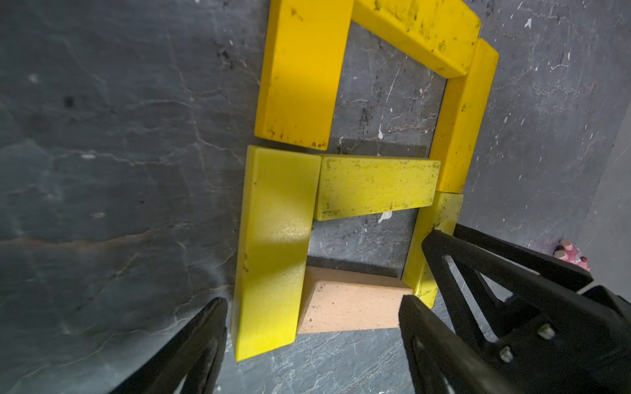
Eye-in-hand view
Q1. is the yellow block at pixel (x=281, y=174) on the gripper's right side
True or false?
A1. False.

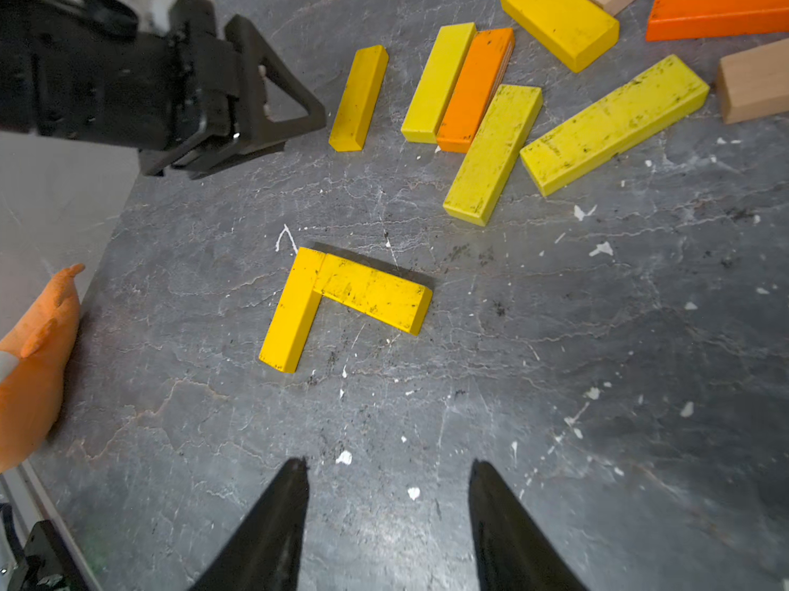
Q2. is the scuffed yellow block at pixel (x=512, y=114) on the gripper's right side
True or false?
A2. True.

